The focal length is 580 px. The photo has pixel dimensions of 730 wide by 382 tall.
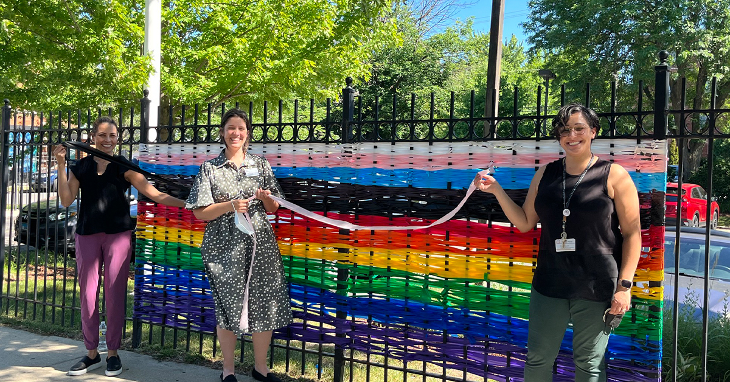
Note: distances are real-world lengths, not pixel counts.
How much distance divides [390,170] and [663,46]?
20067 millimetres

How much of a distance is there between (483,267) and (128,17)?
6.35m

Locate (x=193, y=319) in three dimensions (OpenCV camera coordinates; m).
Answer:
(-1.41, 1.05, 4.73)

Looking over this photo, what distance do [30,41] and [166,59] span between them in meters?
1.80

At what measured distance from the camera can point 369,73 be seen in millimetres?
11234

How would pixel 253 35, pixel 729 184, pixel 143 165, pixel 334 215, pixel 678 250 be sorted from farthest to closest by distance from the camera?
pixel 729 184 > pixel 253 35 > pixel 143 165 > pixel 334 215 > pixel 678 250

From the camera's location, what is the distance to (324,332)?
4.18 m

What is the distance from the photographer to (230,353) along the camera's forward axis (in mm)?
4066

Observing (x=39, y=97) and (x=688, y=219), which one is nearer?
(x=39, y=97)

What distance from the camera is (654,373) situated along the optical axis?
10.5 feet

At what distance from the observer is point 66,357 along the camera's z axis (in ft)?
16.1

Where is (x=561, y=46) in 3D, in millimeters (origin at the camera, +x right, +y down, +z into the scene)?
(7850, -5763, 22984)

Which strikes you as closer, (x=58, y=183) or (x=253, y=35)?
(x=58, y=183)

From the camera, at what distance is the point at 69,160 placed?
15.6 feet

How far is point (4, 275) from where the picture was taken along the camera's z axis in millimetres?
8656

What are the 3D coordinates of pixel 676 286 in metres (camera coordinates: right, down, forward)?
(1.74, 0.53, 3.22)

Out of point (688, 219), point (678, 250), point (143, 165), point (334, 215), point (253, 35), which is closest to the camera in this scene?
point (678, 250)

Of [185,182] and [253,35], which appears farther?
[253,35]

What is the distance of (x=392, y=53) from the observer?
28.8m

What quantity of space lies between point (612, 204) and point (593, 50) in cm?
2148

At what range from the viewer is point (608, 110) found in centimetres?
2392

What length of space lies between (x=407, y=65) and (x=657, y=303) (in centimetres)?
2640

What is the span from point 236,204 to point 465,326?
5.45 ft
